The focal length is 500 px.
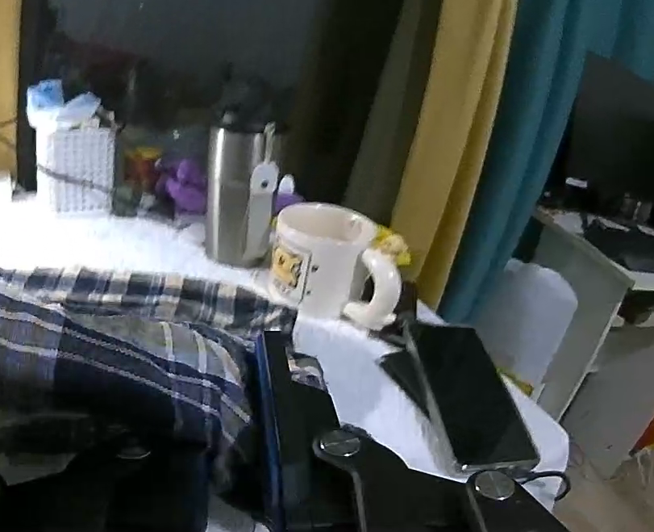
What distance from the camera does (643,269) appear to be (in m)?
0.898

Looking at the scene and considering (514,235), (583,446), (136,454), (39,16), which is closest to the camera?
(136,454)

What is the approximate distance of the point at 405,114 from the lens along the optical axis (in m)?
0.799

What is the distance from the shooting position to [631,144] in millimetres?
1127

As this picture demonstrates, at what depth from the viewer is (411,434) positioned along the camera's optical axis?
1.157ft

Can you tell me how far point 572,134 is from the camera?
1007 millimetres

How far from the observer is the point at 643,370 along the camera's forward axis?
113.0 centimetres

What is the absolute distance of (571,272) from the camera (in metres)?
1.012

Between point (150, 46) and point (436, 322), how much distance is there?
54.7cm

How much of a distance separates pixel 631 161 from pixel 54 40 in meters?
1.347

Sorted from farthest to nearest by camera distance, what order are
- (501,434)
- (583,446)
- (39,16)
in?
(583,446), (39,16), (501,434)

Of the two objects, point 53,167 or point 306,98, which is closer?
point 53,167

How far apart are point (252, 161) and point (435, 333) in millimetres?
239

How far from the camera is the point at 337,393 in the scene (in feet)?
1.251

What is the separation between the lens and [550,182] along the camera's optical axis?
1.085 meters

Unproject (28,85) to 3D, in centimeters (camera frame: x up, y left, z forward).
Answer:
(24.1, 39.3, 54.5)

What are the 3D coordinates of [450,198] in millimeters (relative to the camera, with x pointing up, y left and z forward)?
(105, -205, 796)

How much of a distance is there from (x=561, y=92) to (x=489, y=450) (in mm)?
774

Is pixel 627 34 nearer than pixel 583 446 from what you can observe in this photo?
Yes

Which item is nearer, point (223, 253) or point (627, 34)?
point (223, 253)

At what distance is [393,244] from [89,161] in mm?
381

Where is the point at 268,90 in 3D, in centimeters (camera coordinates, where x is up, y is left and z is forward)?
(28.3, 9.0, 76.8)

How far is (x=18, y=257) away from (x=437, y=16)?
0.700 metres
